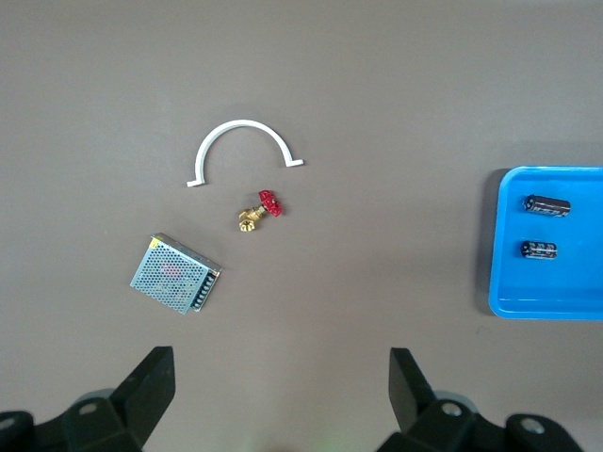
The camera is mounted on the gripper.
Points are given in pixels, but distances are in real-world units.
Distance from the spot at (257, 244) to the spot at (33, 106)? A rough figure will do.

45 centimetres

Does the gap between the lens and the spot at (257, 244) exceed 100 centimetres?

nope

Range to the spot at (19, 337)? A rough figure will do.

69 centimetres

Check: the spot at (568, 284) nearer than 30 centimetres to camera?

nope

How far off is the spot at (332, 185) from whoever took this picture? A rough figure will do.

64 centimetres

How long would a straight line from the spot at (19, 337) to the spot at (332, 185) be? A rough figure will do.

66 centimetres

